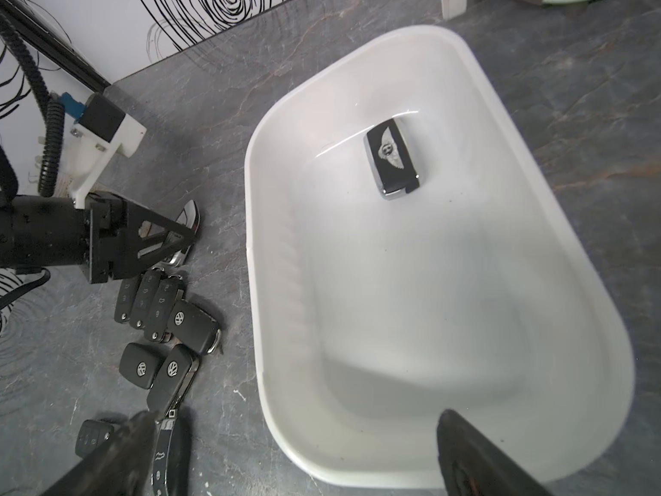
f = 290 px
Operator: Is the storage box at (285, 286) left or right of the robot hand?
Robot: Left
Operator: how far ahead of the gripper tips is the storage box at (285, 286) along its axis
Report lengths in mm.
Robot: About 126 millimetres
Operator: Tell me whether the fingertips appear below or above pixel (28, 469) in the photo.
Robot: Above
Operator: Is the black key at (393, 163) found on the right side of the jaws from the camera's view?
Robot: Yes
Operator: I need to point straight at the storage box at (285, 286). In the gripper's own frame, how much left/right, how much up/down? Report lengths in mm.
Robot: Left by 10 millimetres, down by 34 millimetres
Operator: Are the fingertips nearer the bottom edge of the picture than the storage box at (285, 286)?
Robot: Yes
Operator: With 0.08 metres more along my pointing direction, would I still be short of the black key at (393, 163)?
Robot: Yes
